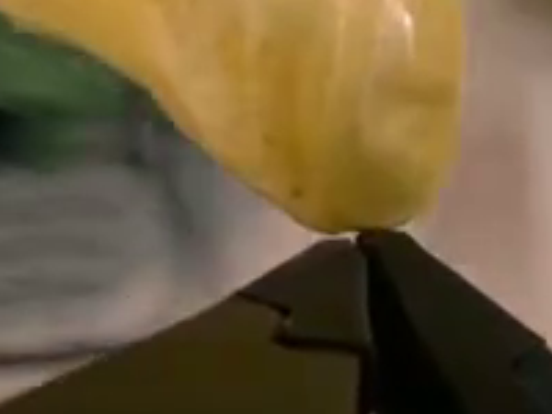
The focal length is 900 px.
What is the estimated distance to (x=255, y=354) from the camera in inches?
2.95

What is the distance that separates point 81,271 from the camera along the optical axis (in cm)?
34.5

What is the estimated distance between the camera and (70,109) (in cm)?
28.8

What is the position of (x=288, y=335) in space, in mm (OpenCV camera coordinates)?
(1, 11, 79)

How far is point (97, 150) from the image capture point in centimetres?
33.4

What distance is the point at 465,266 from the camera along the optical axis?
353 millimetres

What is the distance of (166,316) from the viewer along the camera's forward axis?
35.2cm

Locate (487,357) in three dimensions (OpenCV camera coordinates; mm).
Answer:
(17, 12, 75)

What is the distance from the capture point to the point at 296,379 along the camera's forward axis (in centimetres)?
7.0

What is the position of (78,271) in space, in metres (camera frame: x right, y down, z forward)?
(-0.076, 0.024, 0.345)

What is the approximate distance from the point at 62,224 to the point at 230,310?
268 millimetres

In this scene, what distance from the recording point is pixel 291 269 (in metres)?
0.095

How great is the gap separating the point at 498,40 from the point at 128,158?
0.477ft

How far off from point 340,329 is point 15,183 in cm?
27.8

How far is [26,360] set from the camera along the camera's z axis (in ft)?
1.162
